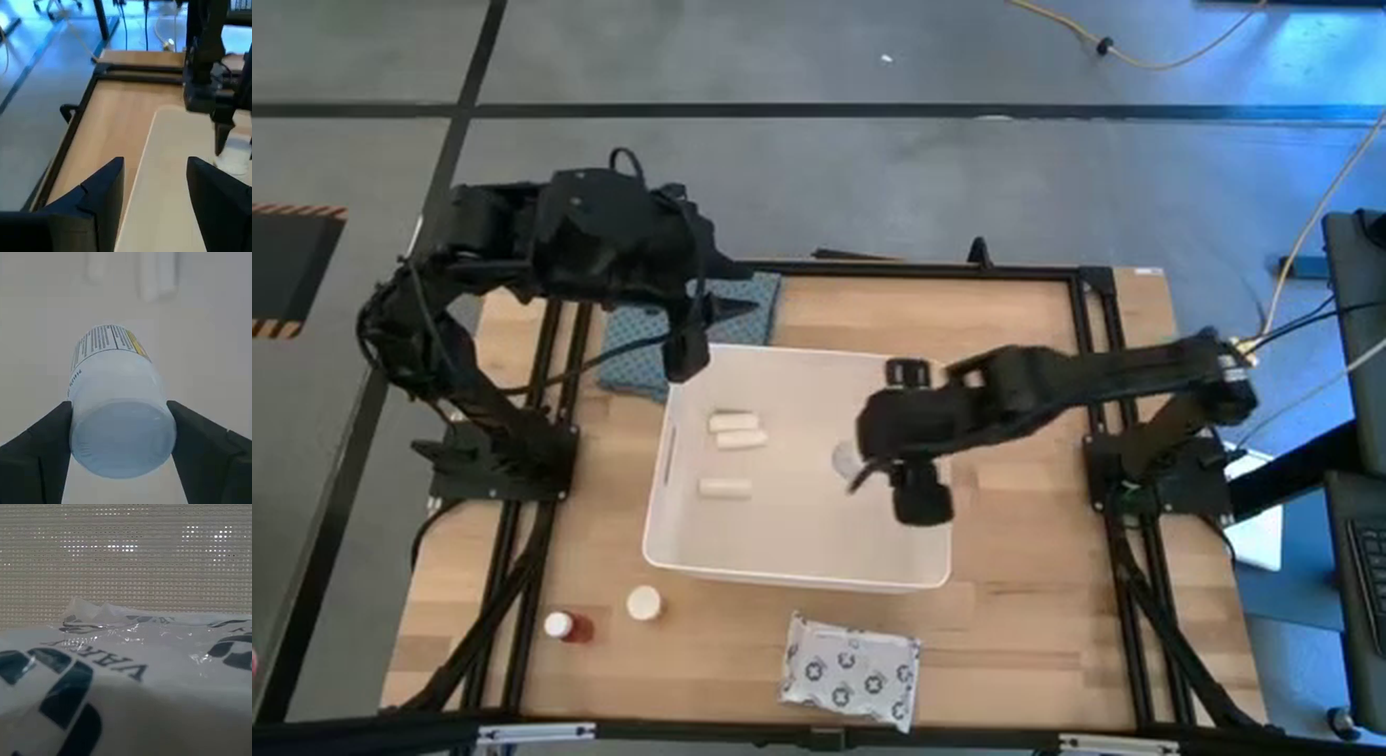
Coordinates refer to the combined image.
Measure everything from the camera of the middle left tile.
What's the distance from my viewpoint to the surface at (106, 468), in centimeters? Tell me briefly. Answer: The surface at (106, 468) lies at roughly 9.8 cm from the camera.
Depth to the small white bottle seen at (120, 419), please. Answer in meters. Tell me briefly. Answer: Measured from the camera, the small white bottle seen at (120, 419) is 0.091 m away.
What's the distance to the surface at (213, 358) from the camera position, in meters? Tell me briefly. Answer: From the lens, the surface at (213, 358) is about 0.399 m away.
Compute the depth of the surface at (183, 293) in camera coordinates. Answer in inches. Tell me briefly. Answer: The camera sees the surface at (183, 293) at a depth of 14.7 in.
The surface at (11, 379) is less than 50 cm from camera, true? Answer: Yes.
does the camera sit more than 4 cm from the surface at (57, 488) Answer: Yes.
